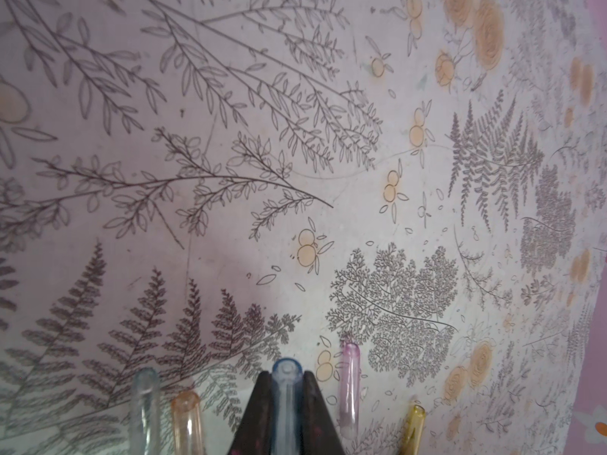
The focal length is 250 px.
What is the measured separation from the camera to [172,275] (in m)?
0.086

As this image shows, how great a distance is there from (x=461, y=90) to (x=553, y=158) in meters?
0.169

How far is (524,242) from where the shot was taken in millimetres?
248

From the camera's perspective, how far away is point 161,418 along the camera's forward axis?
8.7 centimetres

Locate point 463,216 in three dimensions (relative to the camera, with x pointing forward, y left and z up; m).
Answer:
(0.186, -0.111, 0.007)

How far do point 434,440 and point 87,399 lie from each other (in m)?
0.232

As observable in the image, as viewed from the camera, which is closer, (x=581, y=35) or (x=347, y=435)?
(x=347, y=435)

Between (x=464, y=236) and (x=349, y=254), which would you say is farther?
(x=464, y=236)

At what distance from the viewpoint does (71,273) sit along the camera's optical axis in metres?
0.071

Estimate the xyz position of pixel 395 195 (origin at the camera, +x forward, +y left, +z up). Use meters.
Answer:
(0.146, -0.051, 0.017)

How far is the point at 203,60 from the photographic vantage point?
0.284 feet

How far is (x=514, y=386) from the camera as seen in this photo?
27.4 cm

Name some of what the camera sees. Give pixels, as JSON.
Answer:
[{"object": "blue-tinted clear cover", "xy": [286, 406]}]

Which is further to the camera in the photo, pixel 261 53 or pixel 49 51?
pixel 261 53

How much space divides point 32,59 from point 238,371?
11.3cm

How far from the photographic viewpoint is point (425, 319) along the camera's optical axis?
0.567 feet

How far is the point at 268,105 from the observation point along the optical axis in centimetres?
10.0

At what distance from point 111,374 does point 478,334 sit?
9.97 inches
